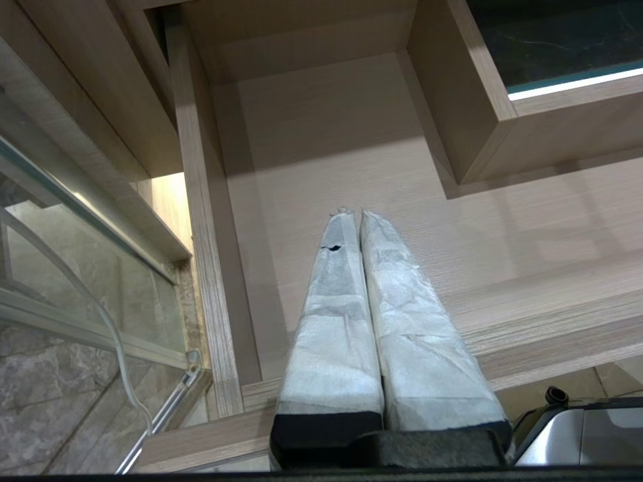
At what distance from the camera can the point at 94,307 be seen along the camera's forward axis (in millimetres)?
378

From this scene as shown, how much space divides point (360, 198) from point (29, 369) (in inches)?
21.39

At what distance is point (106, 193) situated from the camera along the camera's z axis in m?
0.45

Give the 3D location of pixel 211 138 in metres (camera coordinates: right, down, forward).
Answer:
(-0.106, -0.099, 0.422)

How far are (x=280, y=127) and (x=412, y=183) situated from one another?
16.3cm

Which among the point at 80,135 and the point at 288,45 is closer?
the point at 80,135

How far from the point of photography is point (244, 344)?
0.35 metres

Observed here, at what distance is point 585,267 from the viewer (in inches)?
17.96

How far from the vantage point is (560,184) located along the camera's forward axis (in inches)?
19.15

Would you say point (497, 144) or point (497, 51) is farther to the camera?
point (497, 51)

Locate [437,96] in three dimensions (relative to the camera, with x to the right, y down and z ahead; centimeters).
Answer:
(12.7, -15.9, 48.0)

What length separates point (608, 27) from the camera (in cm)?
59.8

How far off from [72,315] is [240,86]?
0.32 metres

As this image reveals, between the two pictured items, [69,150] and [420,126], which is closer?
[69,150]

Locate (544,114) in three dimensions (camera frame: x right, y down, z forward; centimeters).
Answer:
(19.3, -10.9, 37.7)

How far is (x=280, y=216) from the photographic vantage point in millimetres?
463

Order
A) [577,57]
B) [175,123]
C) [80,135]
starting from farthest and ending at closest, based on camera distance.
[577,57] → [175,123] → [80,135]

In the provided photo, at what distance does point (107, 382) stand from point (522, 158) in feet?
2.02

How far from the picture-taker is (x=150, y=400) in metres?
0.59

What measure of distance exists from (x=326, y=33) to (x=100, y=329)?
15.11 inches

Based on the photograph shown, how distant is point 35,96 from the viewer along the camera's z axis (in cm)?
32.1

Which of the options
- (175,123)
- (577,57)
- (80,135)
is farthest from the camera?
(577,57)

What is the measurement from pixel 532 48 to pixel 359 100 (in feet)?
0.89
